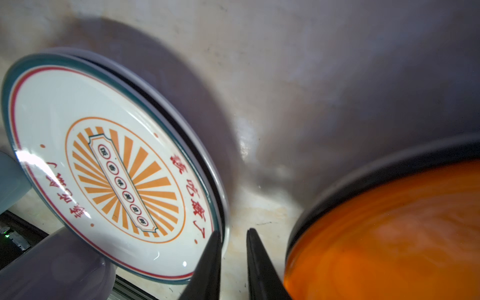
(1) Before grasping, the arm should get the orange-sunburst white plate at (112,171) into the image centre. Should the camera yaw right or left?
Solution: left
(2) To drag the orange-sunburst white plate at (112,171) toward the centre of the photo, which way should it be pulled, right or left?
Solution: right
